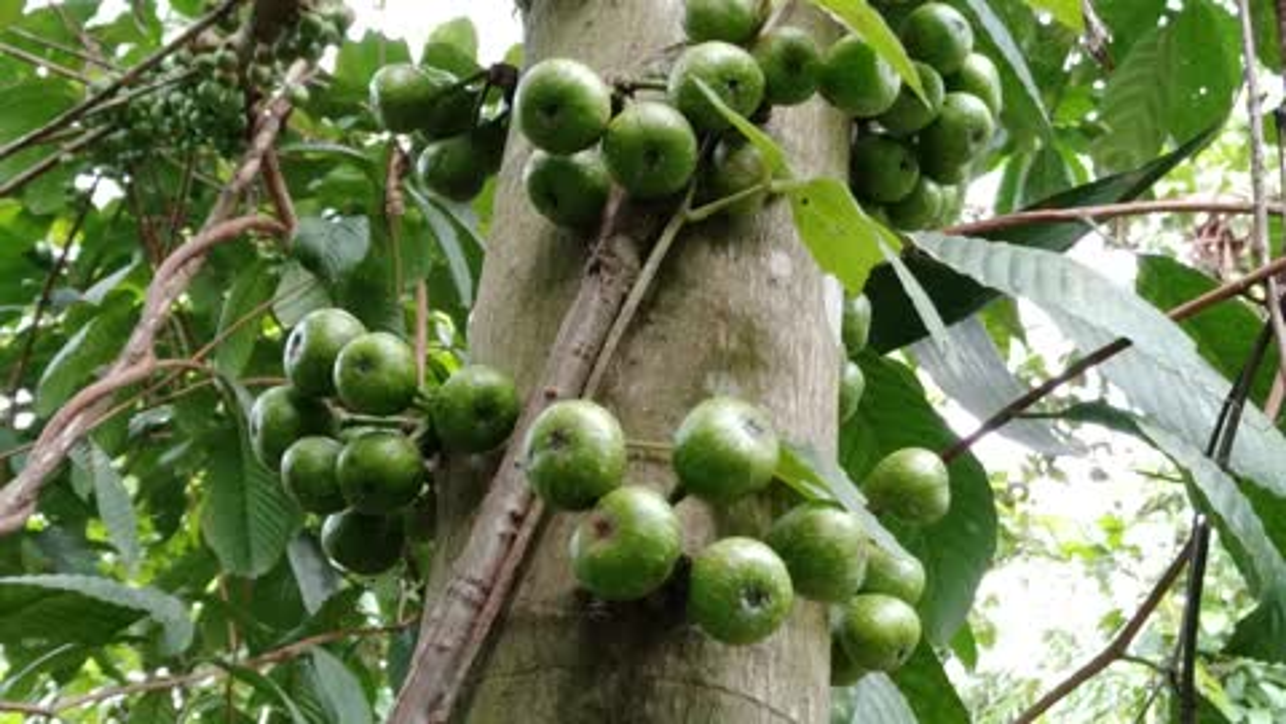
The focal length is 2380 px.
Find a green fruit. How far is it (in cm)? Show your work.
Location: (625, 545)
Edges: (588, 588), (665, 502)
Span in pixels = √((665 − 588)² + (588 − 502)²) = 115 px
Actual span ≈ 3.2 cm
Distance = focal length × actual span / span in pixels = 2380 × 3.2 / 115 = 66.2 cm
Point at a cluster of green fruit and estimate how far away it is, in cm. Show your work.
Location: (738, 564)
Edges: (523, 462), (920, 585)
Span in pixels = √((920 − 523)² + (585 − 462)²) = 416 px
Actual span ≈ 11.9 cm
Distance = focal length × actual span / span in pixels = 2380 × 11.9 / 416 = 68.1 cm
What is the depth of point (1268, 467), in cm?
87.1
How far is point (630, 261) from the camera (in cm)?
74.6
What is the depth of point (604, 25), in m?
0.83
